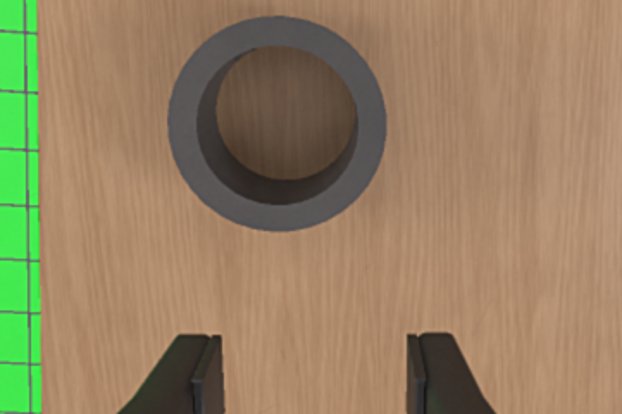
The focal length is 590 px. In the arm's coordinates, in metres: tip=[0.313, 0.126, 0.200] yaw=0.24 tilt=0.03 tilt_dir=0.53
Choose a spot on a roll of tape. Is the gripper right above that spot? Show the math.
Roll of tape: pixel (236, 180)
Going straight down, the gripper lands at: (324, 191)
Gap right in the image ≈ -0.044 m
Gap up in the image ≈ 0.001 m
Image right, in the arm's axes = (cos(yaw), sin(yaw)) = (cos(0.24), sin(0.24)) = (0.971, 0.238)
Image up, in the arm's axes = (-sin(yaw), cos(yaw)) = (-0.238, 0.971)
Move = gap right × image right + gap up × image up = -0.044 × (0.971, 0.238) + 0.001 × (-0.238, 0.971) = (-0.043, -0.010) m
Goal = tip + move = (0.313, 0.126) + (-0.043, -0.010) = (0.270, 0.116) m
Length of the move = √((-0.043)² + (-0.010)²) = 0.044 m
Lined up (within 0.02 m)? 0.044 ≥ 0.02, so no
